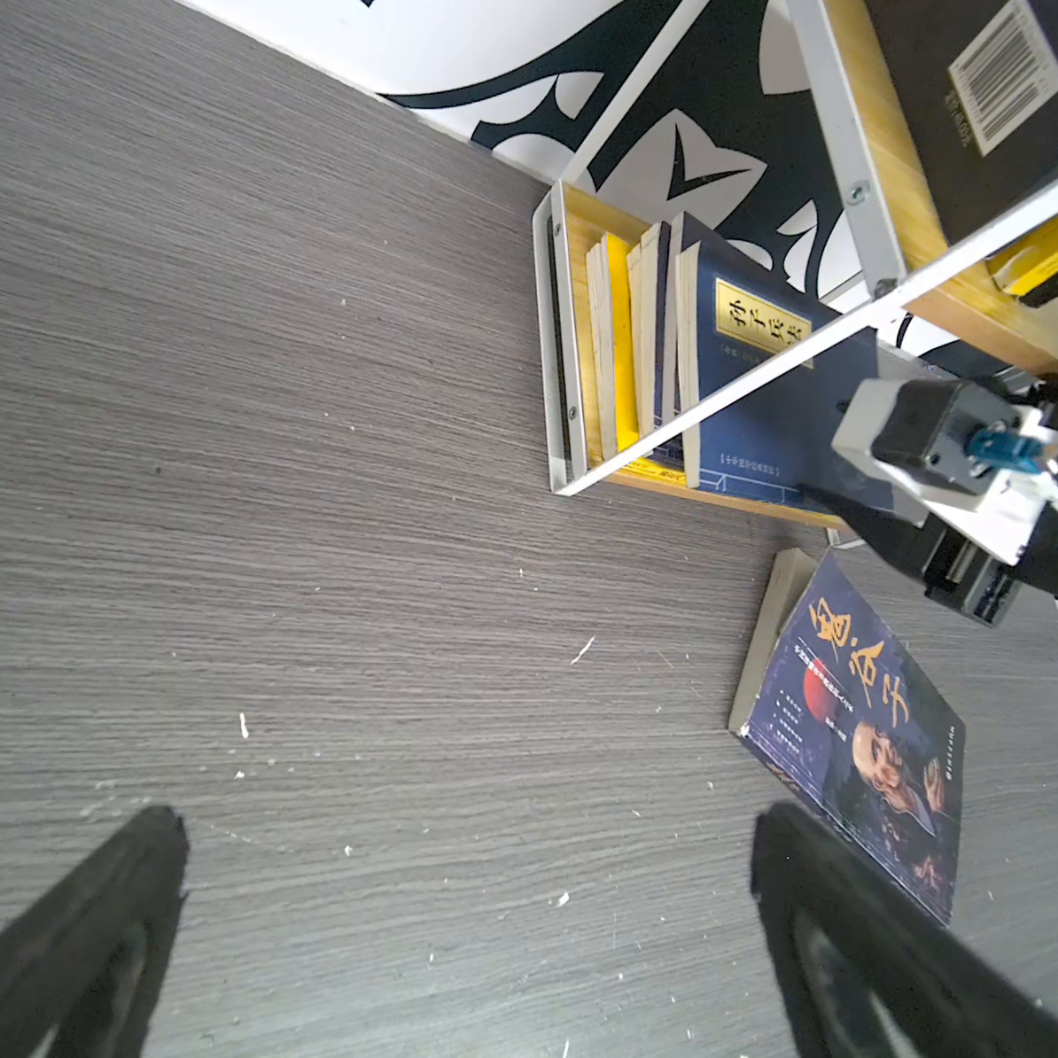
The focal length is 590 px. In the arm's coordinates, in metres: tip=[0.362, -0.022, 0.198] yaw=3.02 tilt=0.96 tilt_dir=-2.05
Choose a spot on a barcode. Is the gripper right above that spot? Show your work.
Barcode: pixel (1007, 73)
Where the gripper would land: (260, 805)
Gap right in the picture ≈ 0.180 m
Gap up in the picture ≈ 0.215 m
Picture right, in the arm's axes = (cos(yaw), sin(yaw)) = (cos(3.02), sin(3.02)) = (-0.993, 0.121)
Picture up, in the arm's axes = (-sin(yaw), cos(yaw)) = (-0.121, -0.993)
Move = gap right * picture right + gap up * picture up = 0.180 * (-0.993, 0.121) + 0.215 * (-0.121, -0.993) = (-0.205, -0.192) m
Target = tip + move = (0.362, -0.022) + (-0.205, -0.192) = (0.157, -0.214) m
Distance to move = sqrt((-0.205)^2 + (-0.192)^2) = 0.281 m
Lined up (within 0.02 m)? 0.281 >= 0.02, so no
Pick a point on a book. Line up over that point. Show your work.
Book: pixel (842, 716)
Where the gripper would land: (260, 805)
Gap right in the picture ≈ 0.382 m
Gap up in the picture ≈ 0.044 m
Picture right, in the arm's axes = (cos(yaw), sin(yaw)) = (cos(3.02), sin(3.02)) = (-0.993, 0.121)
Picture up, in the arm's axes = (-sin(yaw), cos(yaw)) = (-0.121, -0.993)
Move = gap right * picture right + gap up * picture up = 0.382 * (-0.993, 0.121) + 0.044 * (-0.121, -0.993) = (-0.385, 0.003) m
Target = tip + move = (0.362, -0.022) + (-0.385, 0.003) = (-0.023, -0.019) m
Distance to move = sqrt((-0.385)^2 + 0.003^2) = 0.385 m
Lined up before moving (within 0.02 m)? 0.385 >= 0.02, so no
